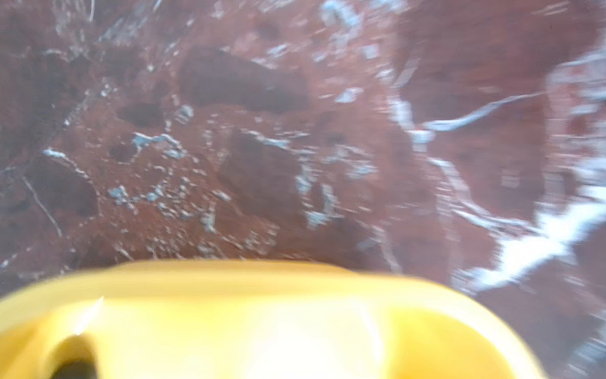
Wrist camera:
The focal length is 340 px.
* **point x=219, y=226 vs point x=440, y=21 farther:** point x=440, y=21
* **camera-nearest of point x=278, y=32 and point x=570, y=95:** point x=278, y=32
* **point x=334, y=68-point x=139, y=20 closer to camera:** point x=139, y=20
